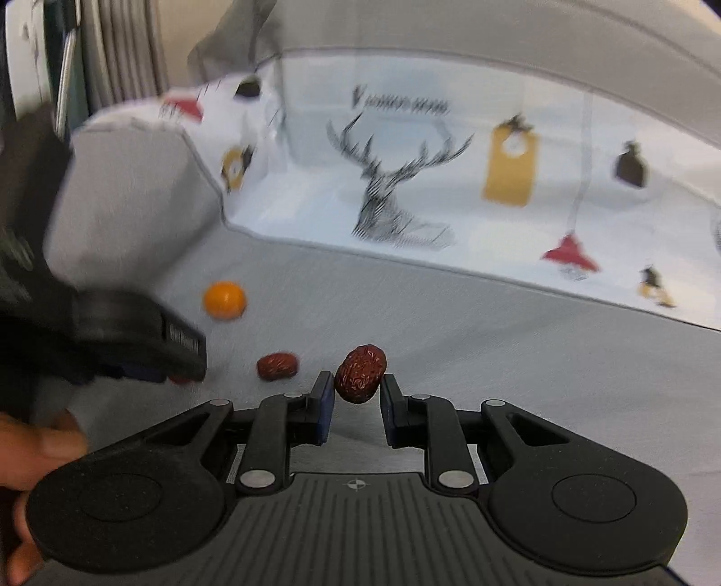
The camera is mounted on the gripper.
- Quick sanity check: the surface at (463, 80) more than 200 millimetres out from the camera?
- Yes
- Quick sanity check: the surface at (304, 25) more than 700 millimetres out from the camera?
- No
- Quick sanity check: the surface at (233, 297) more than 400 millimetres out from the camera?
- No
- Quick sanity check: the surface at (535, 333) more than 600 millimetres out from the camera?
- No
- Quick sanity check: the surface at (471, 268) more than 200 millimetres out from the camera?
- Yes
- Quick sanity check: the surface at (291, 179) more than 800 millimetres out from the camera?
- No
